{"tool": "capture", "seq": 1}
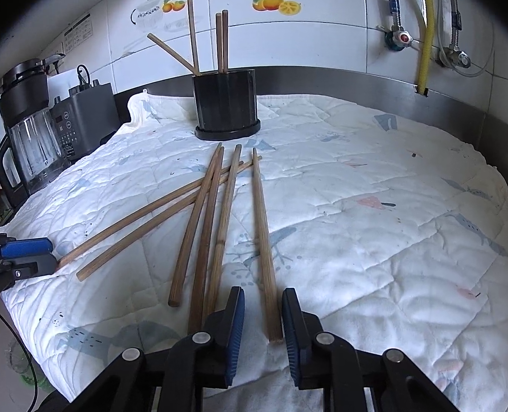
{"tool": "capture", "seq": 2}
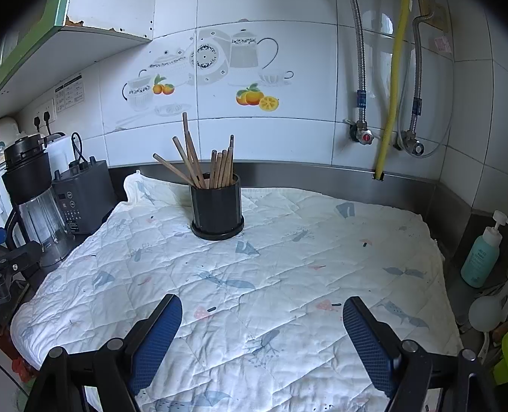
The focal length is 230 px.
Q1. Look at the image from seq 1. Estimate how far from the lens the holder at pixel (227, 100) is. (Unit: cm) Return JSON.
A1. {"estimate_cm": 32.6}

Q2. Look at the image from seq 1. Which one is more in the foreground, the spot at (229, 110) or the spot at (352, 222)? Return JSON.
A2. {"estimate": "spot at (352, 222)"}

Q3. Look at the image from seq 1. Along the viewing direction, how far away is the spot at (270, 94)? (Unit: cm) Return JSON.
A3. {"estimate_cm": 44.6}

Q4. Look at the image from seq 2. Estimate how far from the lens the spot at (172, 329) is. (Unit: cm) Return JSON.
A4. {"estimate_cm": 9.4}

